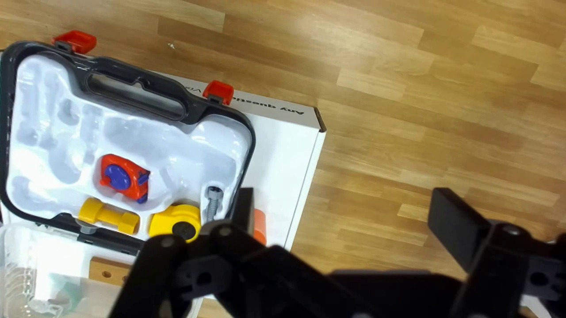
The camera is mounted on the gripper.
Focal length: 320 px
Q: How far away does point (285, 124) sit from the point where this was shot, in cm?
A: 40.6 centimetres.
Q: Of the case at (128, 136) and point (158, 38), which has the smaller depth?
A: The case at (128, 136).
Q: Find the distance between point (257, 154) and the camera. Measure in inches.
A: 16.7 inches.
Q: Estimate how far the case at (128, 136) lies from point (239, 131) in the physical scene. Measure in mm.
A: 138 millimetres.
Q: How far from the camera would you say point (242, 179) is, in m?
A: 0.401 metres.
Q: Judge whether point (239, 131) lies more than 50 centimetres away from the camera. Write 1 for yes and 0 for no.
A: 0
